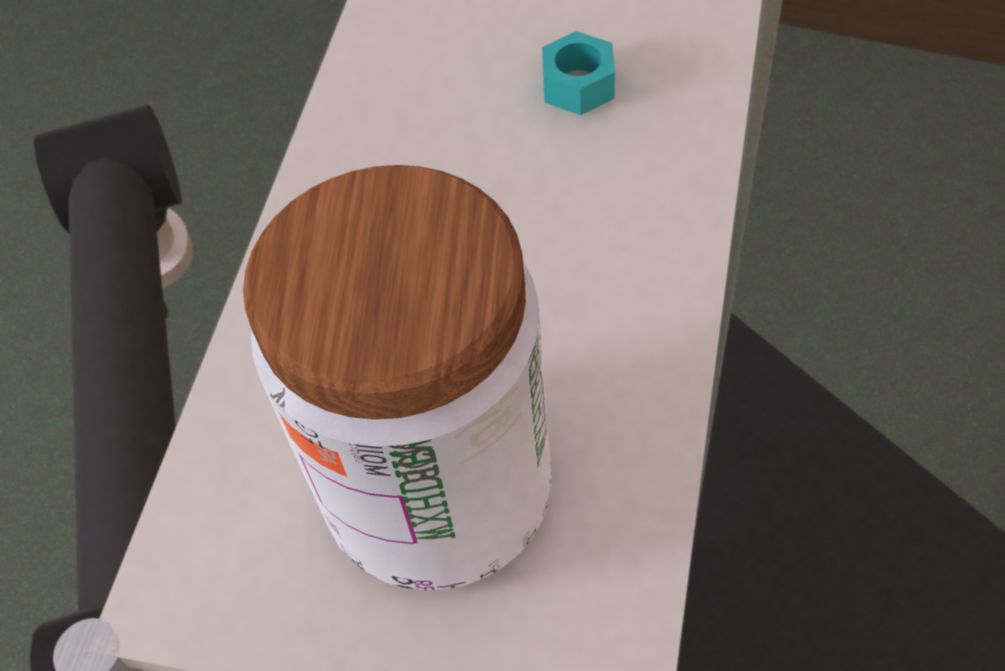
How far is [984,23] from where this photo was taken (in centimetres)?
239.5

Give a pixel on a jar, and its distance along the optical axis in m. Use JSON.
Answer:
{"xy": [406, 370], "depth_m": 0.242}

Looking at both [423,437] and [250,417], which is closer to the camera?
[423,437]

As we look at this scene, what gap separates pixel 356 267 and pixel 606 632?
0.131 meters

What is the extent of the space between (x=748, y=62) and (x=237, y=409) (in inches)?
8.83

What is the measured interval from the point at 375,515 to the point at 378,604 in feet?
0.178

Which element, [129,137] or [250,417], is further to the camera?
[129,137]

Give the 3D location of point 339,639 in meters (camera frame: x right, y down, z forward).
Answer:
(-0.045, 0.084, 0.327)

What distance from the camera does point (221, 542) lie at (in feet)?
1.133

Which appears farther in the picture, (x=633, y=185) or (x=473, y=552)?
(x=633, y=185)

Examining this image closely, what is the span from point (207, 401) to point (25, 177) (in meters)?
2.317

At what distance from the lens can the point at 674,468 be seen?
0.349 m

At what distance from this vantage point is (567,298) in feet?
1.262

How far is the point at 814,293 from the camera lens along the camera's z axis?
218.3cm

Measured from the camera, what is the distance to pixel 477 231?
0.857 feet

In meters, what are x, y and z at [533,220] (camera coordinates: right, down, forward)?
(0.011, -0.039, 0.403)

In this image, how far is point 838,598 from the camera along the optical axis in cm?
101.7

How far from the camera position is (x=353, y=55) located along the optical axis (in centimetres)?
45.4
